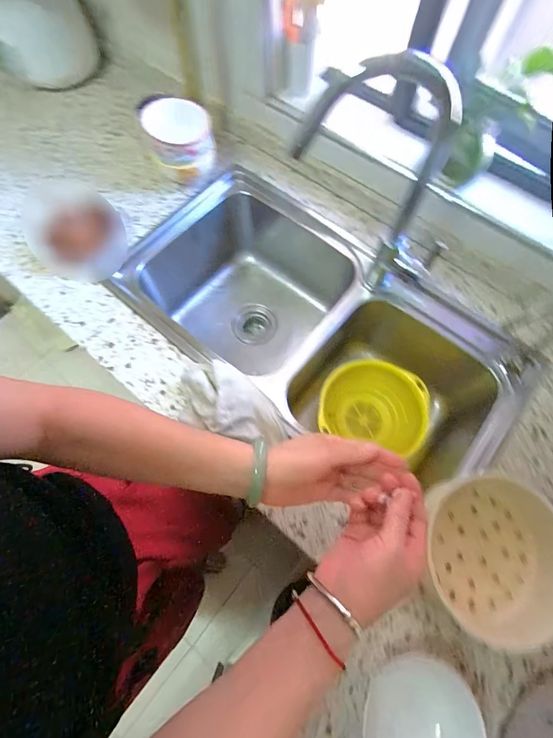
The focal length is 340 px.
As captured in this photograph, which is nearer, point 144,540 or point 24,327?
point 144,540

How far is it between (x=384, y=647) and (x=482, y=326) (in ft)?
1.71

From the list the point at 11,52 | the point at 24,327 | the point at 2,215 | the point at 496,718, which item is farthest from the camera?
the point at 24,327

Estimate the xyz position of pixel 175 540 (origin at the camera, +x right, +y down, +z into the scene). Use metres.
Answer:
(-0.136, 0.231, 0.459)

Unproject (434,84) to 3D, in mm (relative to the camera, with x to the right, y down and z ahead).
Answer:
(173, -311, 373)

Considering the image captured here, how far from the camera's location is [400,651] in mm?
440

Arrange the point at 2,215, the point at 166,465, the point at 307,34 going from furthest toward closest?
the point at 2,215 > the point at 307,34 > the point at 166,465

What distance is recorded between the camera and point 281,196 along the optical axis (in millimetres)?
750

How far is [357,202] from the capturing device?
2.368 ft

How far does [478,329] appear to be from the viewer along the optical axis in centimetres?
61.6

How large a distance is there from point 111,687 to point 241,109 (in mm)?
960

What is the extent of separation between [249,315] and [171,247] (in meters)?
0.25

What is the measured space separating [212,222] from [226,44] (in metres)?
0.52

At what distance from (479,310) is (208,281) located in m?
0.60

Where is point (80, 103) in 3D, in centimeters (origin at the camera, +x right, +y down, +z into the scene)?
(-48.1, -65.2, 83.7)

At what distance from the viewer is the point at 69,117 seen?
84.2 cm

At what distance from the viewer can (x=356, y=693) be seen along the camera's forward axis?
0.43 m

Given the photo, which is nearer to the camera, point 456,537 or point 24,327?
point 456,537

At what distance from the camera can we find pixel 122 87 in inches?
34.84

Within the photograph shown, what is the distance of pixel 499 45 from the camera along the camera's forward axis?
584 millimetres

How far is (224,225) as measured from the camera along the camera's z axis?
31.25 inches

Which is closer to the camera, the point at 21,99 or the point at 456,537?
the point at 456,537

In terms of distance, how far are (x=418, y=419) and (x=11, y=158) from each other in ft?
3.51
